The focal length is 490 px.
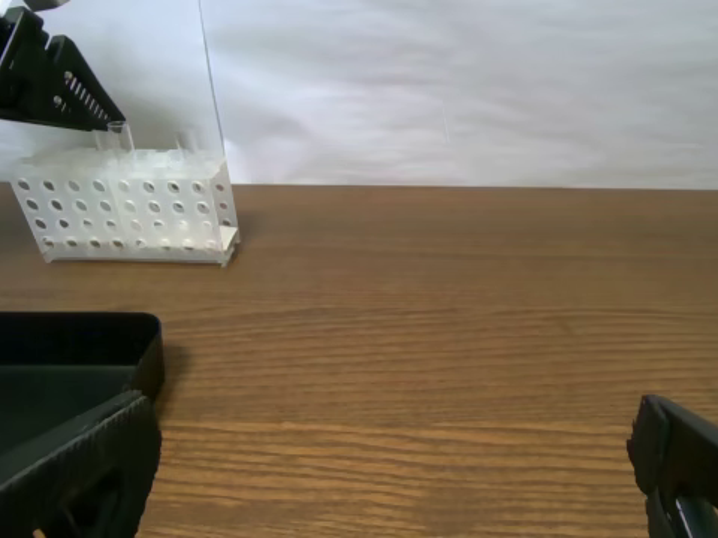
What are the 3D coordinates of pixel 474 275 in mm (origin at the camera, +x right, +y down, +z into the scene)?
(109, 6, 449)

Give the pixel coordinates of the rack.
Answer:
[126,220]

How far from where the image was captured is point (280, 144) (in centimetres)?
61.0

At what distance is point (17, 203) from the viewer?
1.972ft

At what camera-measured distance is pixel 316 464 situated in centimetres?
28.5

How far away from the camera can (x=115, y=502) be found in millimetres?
89

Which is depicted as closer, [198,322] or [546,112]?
[198,322]

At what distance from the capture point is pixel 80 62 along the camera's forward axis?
395 mm

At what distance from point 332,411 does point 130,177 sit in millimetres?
281

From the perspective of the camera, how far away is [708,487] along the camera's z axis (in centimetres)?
7.0

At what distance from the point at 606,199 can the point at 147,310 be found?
0.521m

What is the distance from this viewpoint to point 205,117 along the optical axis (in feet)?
1.962

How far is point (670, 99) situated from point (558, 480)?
492mm

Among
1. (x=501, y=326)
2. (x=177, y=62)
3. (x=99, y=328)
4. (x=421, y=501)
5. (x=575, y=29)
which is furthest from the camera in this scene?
(x=177, y=62)

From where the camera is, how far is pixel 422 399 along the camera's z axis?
12.69 inches

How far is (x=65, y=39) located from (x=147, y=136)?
0.237m

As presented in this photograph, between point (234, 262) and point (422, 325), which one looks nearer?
point (422, 325)

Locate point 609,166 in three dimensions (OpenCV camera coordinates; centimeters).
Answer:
(31.8, -13.0, 59.6)
